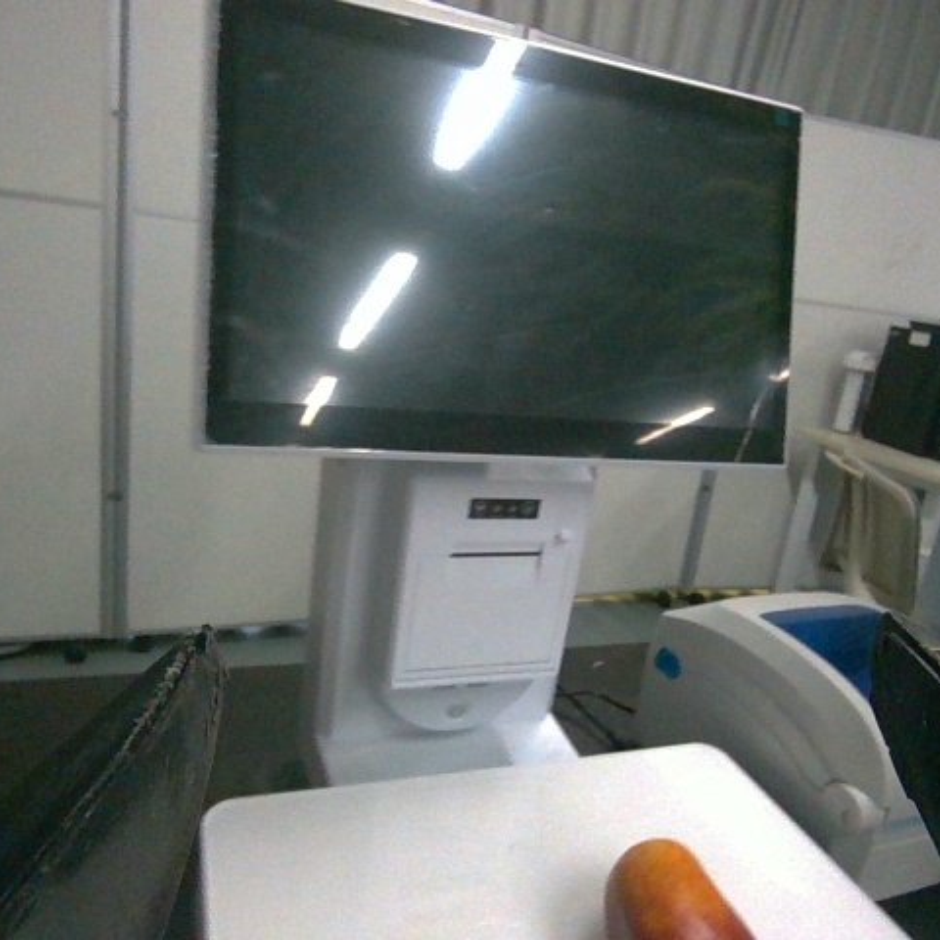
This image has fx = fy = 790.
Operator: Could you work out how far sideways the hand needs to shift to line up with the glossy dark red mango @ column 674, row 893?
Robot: right: 81 millimeters
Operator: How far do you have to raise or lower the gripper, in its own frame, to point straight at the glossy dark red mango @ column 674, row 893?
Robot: down: 262 millimeters
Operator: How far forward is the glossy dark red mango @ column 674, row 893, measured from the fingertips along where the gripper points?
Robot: 130 millimeters
